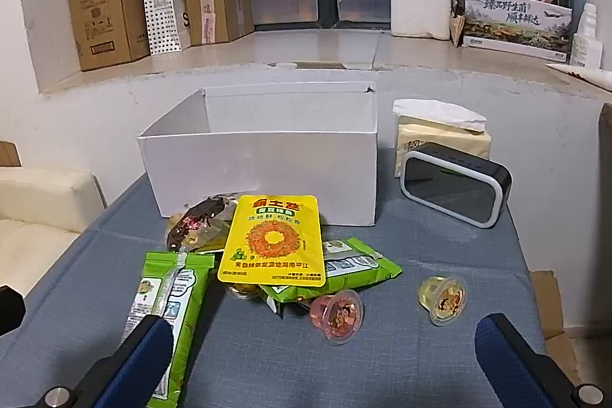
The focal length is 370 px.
Would the green packet near [173, 280] be right of centre in a horizontally flipped copy of this image? Yes.
After a horizontal flip of the image, would the yellow packet near [272, 246] sit on the left side of the green packet near [173, 280]? Yes.
